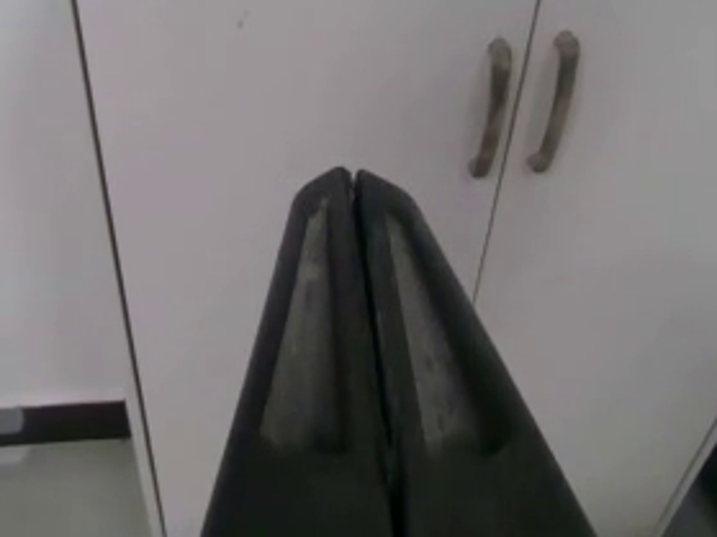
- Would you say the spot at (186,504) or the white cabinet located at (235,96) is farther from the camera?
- The spot at (186,504)
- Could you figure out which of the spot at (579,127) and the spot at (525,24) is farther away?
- The spot at (579,127)
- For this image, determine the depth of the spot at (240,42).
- 14.8 in
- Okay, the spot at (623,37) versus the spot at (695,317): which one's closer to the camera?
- The spot at (623,37)
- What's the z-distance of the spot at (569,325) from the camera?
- 22.6 in
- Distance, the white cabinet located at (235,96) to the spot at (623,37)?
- 7.6 in
